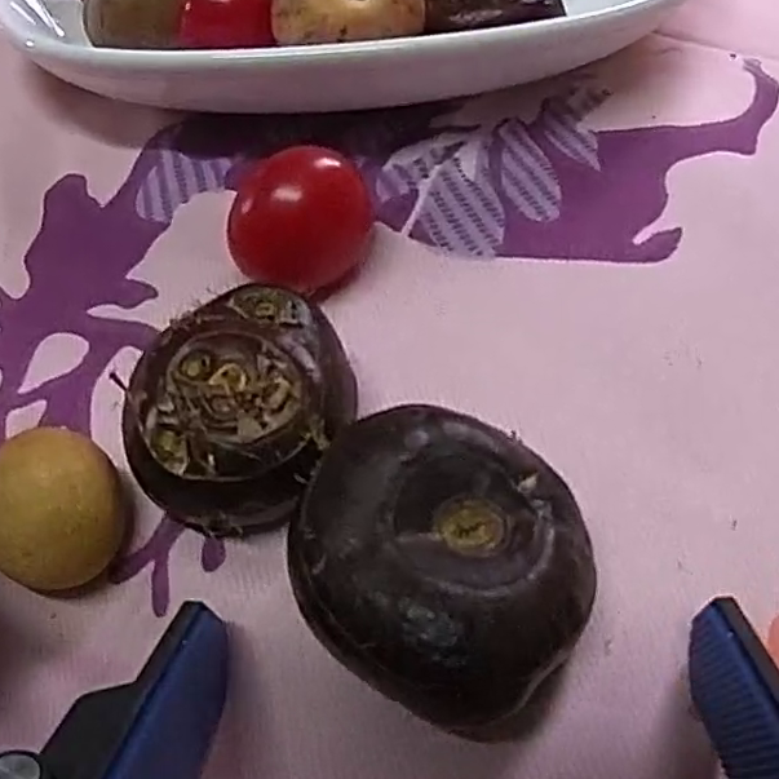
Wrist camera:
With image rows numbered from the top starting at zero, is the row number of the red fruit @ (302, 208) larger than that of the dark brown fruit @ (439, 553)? no
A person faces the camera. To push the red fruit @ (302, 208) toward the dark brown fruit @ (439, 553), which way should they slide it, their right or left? left
